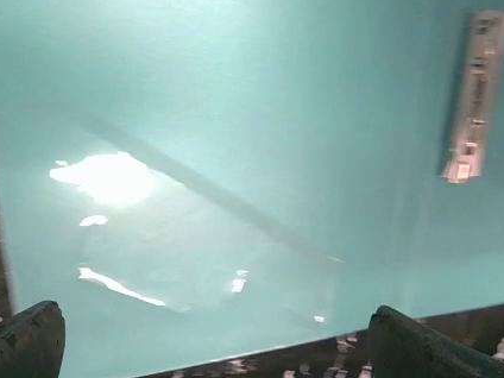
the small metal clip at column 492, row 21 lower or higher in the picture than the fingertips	higher
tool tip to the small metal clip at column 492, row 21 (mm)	260
